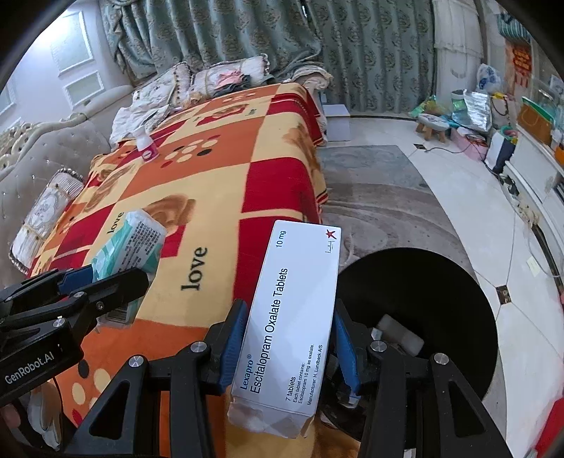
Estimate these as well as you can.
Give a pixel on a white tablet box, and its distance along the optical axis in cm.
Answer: (293, 317), 9.8 centimeters
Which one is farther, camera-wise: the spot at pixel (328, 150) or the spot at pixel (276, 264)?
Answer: the spot at pixel (328, 150)
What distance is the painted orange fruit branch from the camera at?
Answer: not in frame
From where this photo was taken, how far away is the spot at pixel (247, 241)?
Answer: about 22.8 centimeters
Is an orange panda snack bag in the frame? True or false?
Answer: false
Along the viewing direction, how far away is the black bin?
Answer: about 20.8 centimeters
